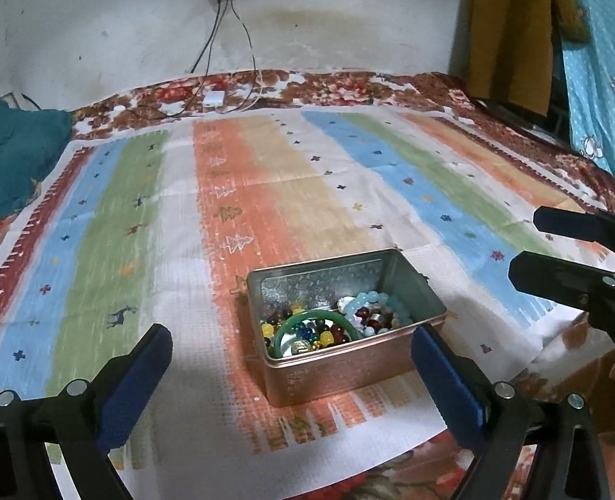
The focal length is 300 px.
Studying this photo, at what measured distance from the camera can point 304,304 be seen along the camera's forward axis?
28.4 centimetres

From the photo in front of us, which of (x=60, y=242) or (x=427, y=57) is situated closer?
(x=60, y=242)

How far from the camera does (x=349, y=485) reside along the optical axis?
164mm

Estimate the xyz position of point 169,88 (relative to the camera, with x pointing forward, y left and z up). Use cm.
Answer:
(91.5, 51.4, 61.1)

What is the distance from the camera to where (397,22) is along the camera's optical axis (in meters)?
1.02

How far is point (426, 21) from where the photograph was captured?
1036 millimetres

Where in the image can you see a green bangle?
(285,329)

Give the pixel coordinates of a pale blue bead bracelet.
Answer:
(370, 300)

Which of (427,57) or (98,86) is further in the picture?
(427,57)

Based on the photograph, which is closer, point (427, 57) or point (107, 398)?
point (107, 398)

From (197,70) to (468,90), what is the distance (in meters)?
1.19

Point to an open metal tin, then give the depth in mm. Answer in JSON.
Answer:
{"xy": [336, 375], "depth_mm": 201}

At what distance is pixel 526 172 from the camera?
67.1 centimetres

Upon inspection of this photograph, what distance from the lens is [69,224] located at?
1.246ft

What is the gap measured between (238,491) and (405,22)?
5.219 ft

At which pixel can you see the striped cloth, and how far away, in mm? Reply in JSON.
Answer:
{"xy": [276, 197], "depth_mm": 462}

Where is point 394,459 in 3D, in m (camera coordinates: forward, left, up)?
(0.179, -0.068, -0.159)

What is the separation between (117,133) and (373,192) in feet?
2.50

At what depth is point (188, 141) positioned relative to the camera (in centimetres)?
64.2

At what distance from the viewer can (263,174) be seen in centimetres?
51.9

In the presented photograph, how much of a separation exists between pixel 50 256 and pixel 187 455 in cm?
36.1
